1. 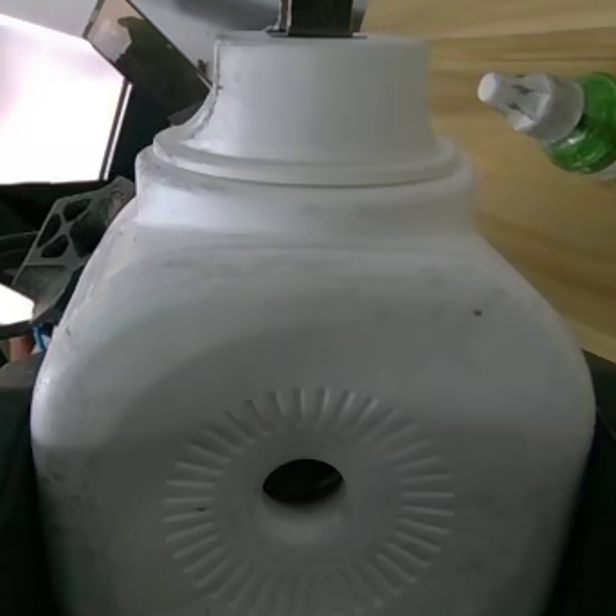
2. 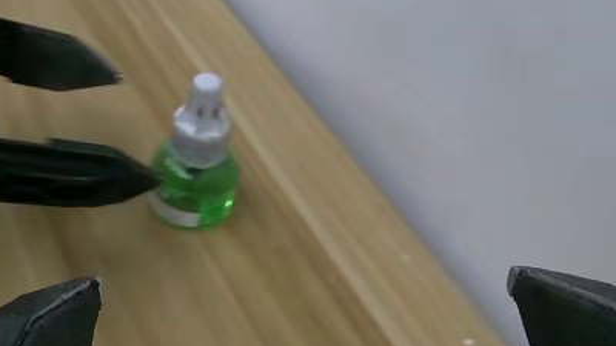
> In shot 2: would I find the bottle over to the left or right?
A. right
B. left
B.
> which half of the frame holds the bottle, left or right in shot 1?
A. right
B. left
A.
